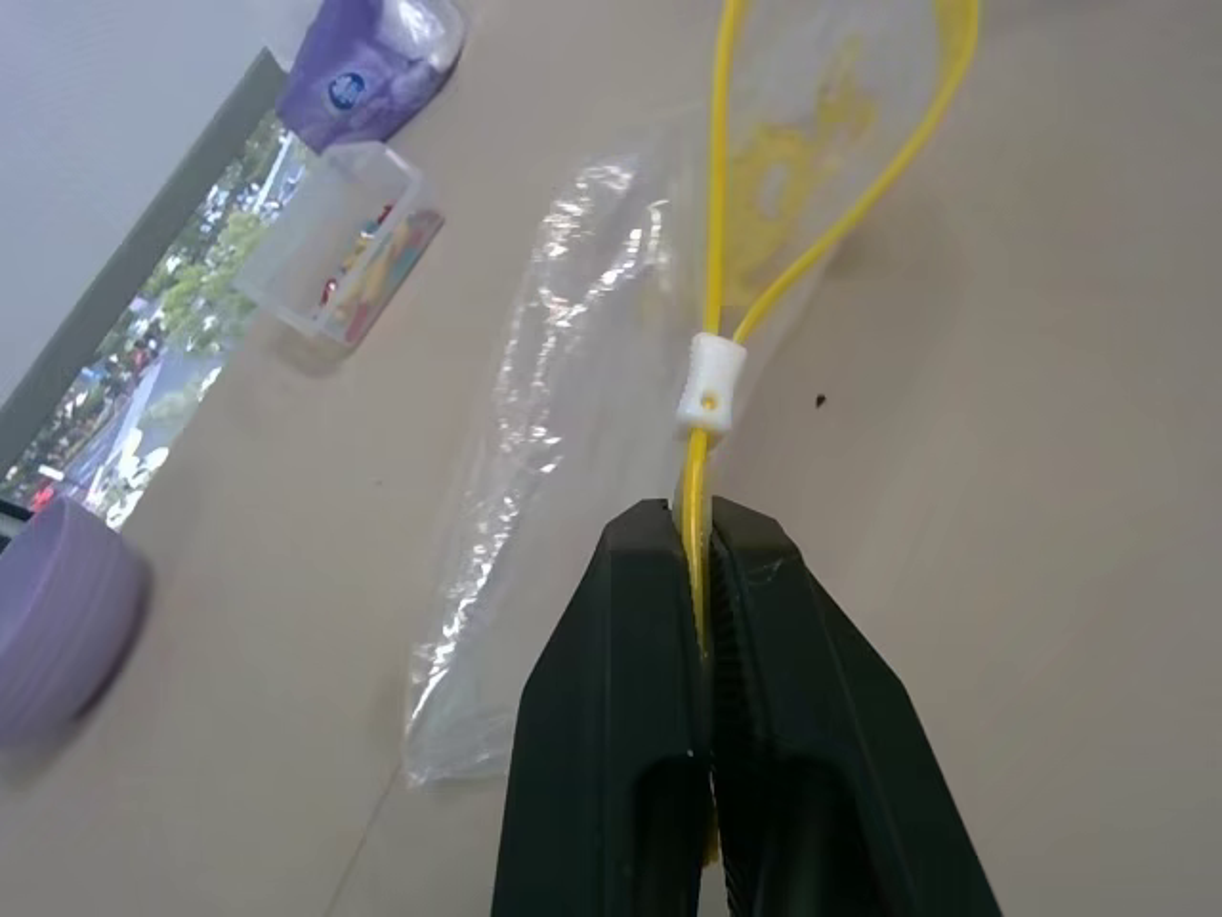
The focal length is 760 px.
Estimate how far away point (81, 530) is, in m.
0.327
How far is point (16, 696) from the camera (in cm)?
32.0
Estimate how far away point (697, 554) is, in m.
0.081
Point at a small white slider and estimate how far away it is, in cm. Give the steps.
Pixel: (707, 405)
Endpoints: (702, 428), (721, 338)
Size in pixels = √((721 − 702)² + (428 − 338)²) = 92 px
Real size ≈ 1.1 cm
Distance from the camera = focal length × real size / size in pixels = 760 × 1.1 / 92 = 9.1 cm
